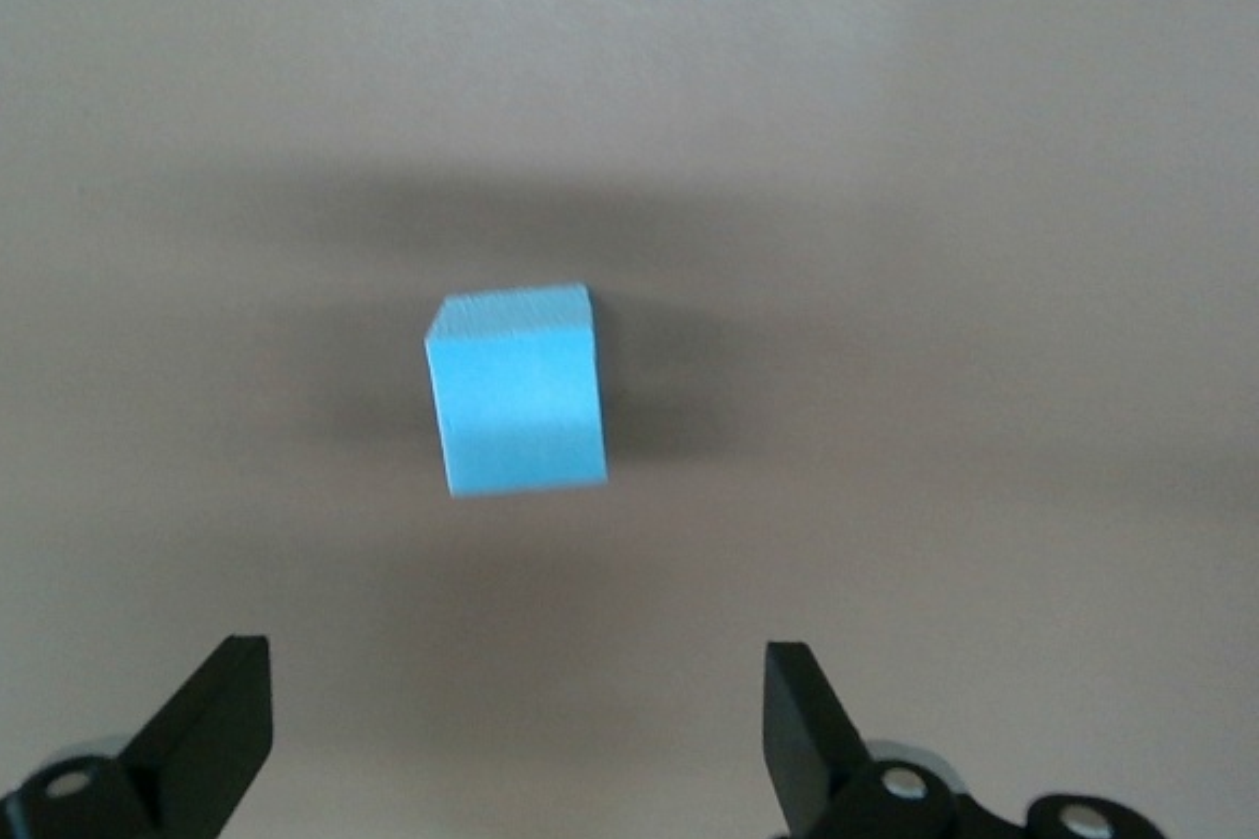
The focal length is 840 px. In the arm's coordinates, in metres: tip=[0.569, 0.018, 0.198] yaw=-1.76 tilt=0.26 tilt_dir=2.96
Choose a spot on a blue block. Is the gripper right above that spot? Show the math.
Blue block: pixel (511, 353)
Where the gripper would land: (542, 384)
Gap right in the picture ≈ -0.011 m
Gap up in the picture ≈ 0.012 m
Picture right, in the arm's axes = (cos(yaw), sin(yaw)) = (cos(-1.76), sin(-1.76)) = (-0.188, -0.982)
Picture up, in the arm's axes = (-sin(yaw), cos(yaw)) = (0.982, -0.188)
Move = gap right × picture right + gap up × picture up = -0.011 × (-0.188, -0.982) + 0.012 × (0.982, -0.188) = (0.014, 0.009) m
Target = tip + move = (0.569, 0.018) + (0.014, 0.009) = (0.583, 0.027) m
Distance to move = √(0.014² + 0.009²) = 0.017 m
Lined up (within 0.02 m)? 0.017 < 0.02, so yes
